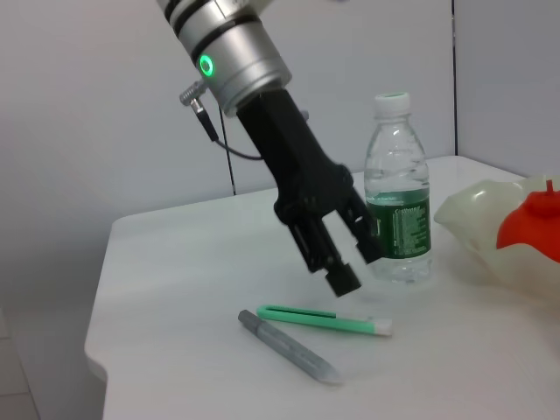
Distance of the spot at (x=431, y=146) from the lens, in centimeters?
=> Approximately 93.4 centimeters.
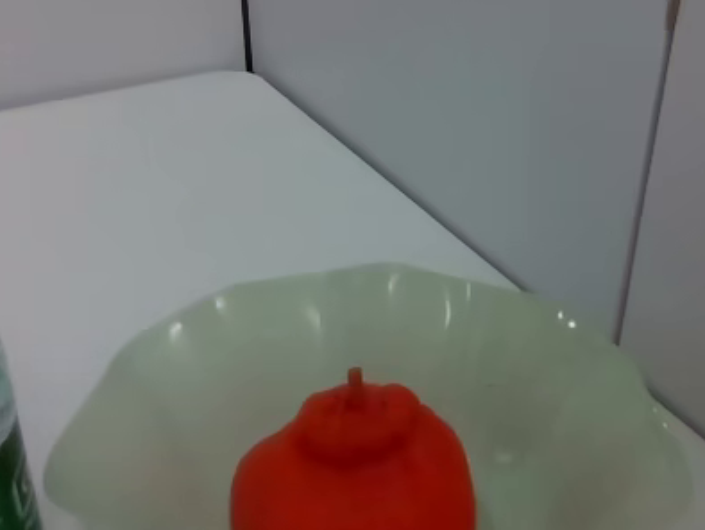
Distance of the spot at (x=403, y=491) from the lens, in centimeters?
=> Approximately 36.3 centimeters.
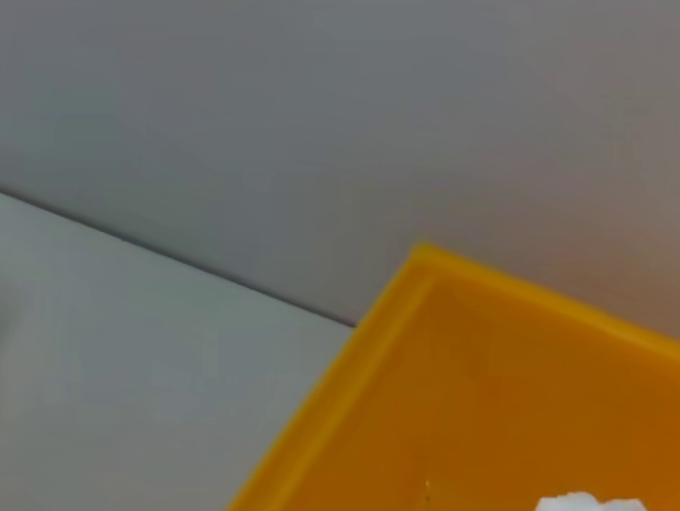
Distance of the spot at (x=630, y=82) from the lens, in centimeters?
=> Approximately 27.3 centimeters.
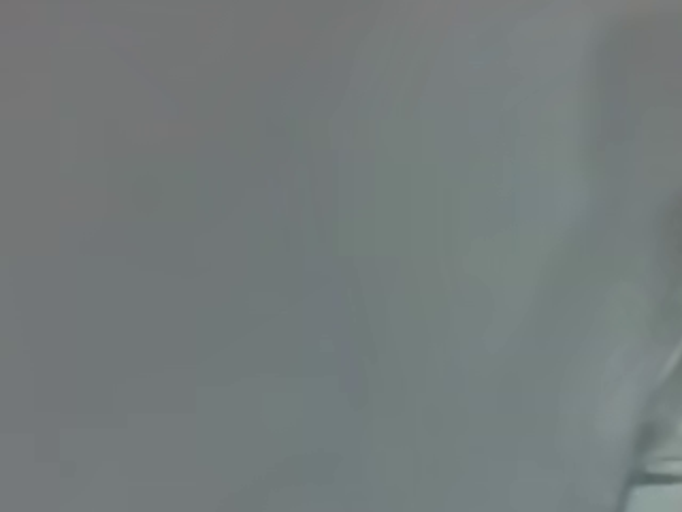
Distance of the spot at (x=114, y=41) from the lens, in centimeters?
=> Approximately 22.9 centimeters.
